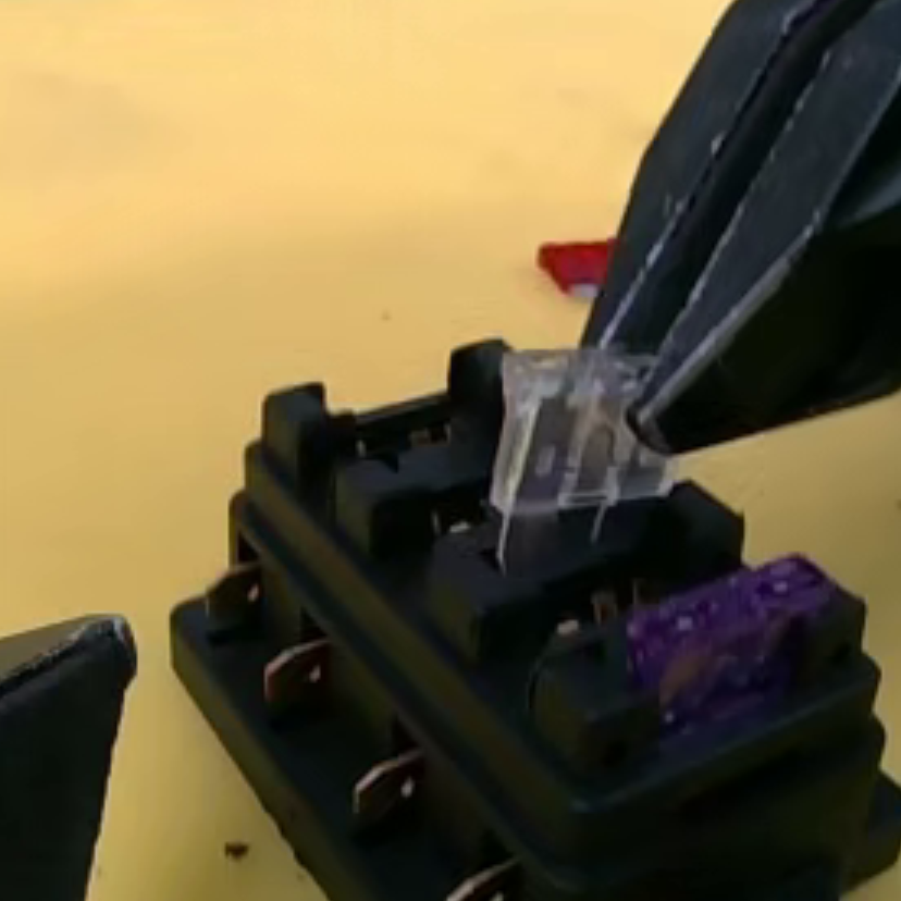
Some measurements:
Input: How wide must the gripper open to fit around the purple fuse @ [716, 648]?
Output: About 0.011 meters.
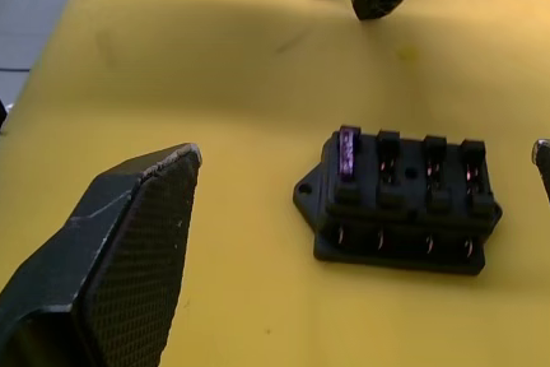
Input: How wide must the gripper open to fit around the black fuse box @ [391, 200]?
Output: About 0.047 meters.
